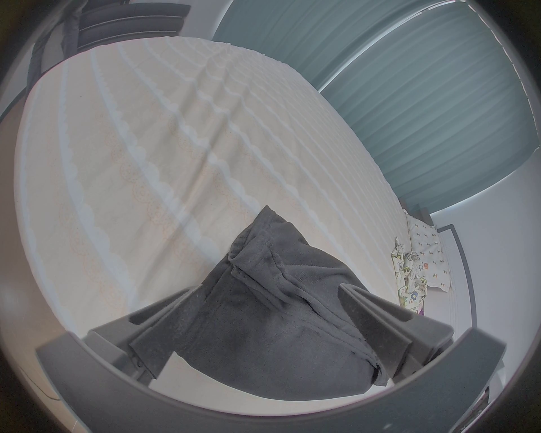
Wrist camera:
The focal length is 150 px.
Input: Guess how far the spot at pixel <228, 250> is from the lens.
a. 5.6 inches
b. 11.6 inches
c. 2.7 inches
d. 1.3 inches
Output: a. 5.6 inches
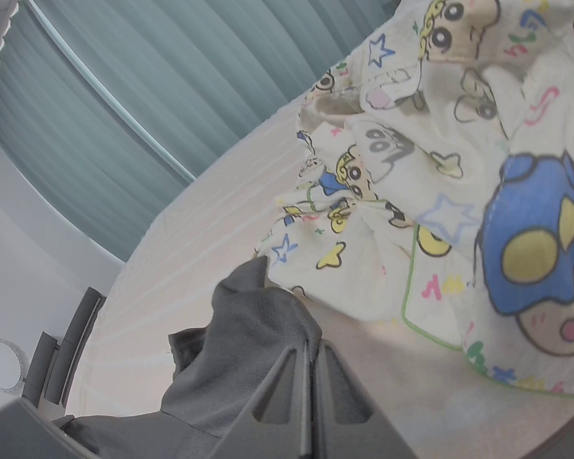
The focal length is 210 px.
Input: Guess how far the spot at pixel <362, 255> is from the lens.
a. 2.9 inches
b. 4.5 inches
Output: b. 4.5 inches
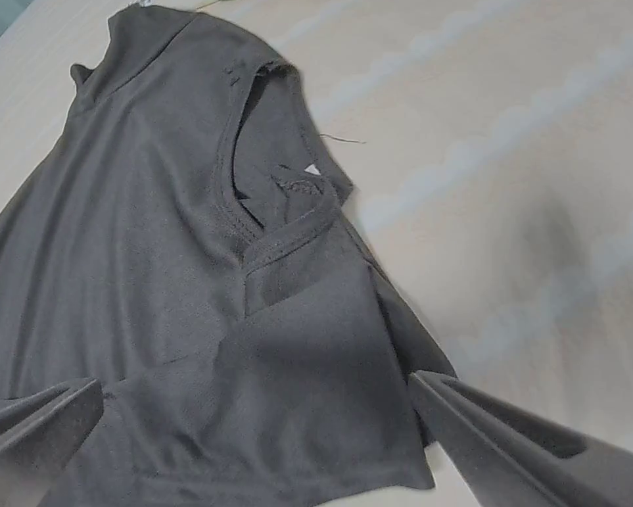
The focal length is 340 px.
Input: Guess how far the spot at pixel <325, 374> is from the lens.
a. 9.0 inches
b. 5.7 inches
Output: b. 5.7 inches
